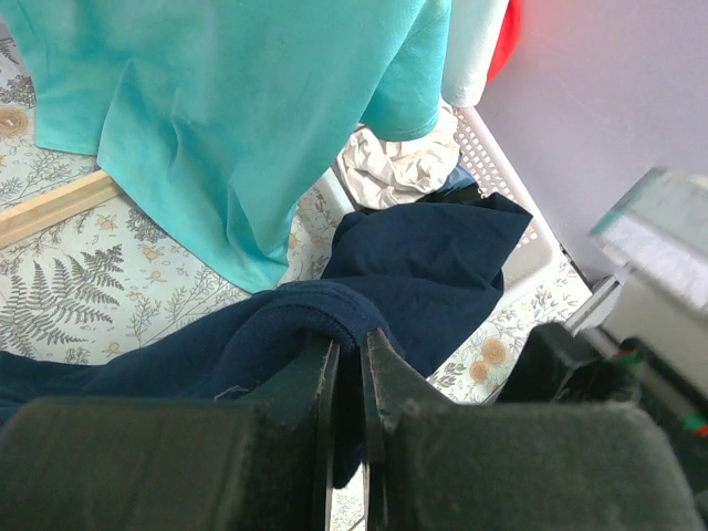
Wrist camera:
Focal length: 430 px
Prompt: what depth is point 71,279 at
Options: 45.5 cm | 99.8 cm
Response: 45.5 cm

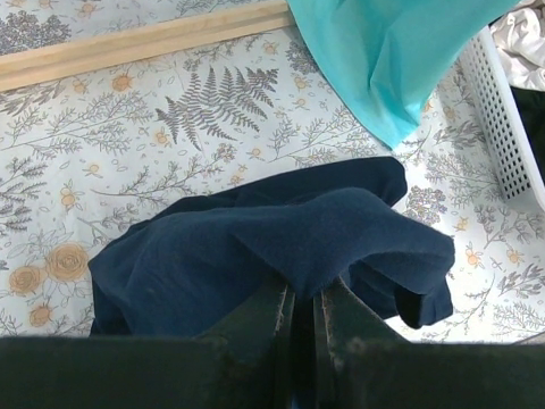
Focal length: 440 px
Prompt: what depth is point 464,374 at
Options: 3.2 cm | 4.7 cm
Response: 3.2 cm

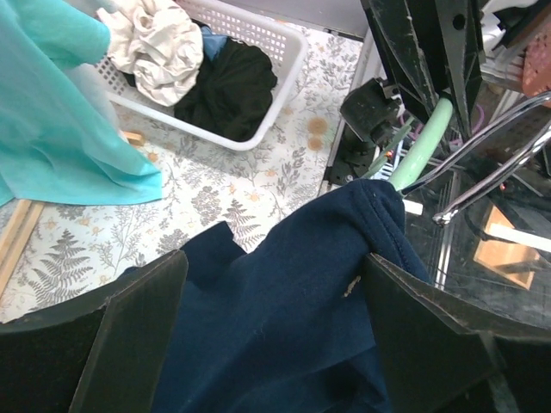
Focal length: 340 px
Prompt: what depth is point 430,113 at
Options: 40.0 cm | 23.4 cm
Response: 23.4 cm

